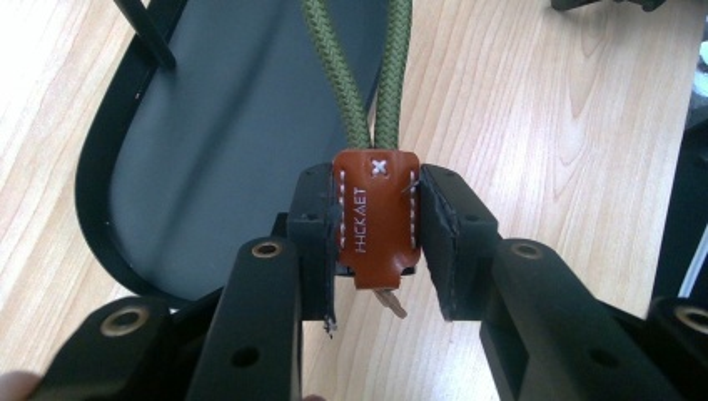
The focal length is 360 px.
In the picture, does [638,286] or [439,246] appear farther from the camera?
[638,286]

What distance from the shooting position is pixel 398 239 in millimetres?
106

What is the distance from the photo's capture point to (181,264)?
24.0 cm

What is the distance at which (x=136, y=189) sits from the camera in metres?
0.240

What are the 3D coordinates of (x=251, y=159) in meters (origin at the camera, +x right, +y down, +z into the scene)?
(-0.073, -0.029, 0.255)

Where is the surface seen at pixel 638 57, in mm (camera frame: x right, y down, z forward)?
(248, -125, 314)

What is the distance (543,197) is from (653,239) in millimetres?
103

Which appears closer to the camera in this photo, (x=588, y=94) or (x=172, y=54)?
(x=172, y=54)

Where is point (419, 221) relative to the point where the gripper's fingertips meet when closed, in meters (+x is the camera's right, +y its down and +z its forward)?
(0.015, 0.011, 0.000)

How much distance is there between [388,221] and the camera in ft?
0.344

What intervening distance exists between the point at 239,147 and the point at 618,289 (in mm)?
312

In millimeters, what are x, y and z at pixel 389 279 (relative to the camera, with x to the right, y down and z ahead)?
(11, 23, 107)

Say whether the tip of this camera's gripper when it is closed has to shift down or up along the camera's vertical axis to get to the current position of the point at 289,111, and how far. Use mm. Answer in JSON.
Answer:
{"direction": "up", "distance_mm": 60}

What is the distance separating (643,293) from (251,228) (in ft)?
1.018

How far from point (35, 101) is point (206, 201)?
0.421 ft

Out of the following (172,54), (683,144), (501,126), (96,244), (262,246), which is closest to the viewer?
(262,246)

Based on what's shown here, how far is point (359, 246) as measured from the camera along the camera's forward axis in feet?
0.345

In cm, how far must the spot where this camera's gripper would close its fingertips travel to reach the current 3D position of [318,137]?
16.4

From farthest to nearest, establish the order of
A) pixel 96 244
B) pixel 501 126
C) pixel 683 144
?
pixel 683 144 > pixel 501 126 > pixel 96 244

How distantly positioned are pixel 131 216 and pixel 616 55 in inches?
15.93

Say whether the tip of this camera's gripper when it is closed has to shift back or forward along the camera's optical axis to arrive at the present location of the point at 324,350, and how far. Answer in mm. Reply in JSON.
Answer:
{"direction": "forward", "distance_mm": 140}

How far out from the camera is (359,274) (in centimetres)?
10.6

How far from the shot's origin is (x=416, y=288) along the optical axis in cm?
26.2

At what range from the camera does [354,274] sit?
4.25 inches

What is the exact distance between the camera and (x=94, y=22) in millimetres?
249

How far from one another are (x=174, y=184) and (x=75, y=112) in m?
0.081
